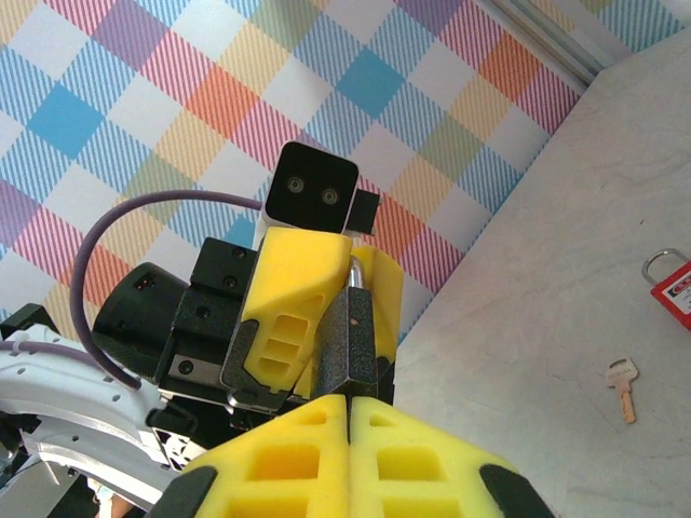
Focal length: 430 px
Seen from the camera, of the red padlock located at (675, 289) and the small black padlock located at (351, 345) the further one is the red padlock.
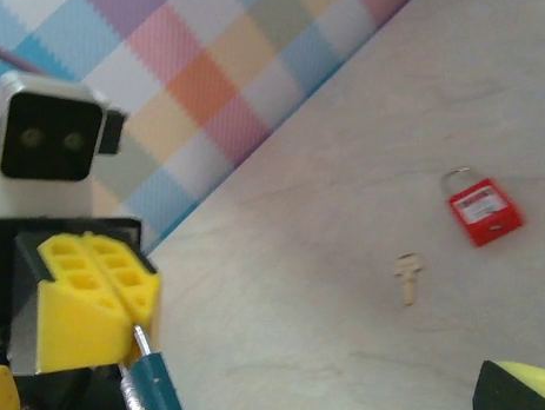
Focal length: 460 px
Seen from the camera, of the desk located at (526, 71) and the red padlock located at (483, 212) the further one is the desk.
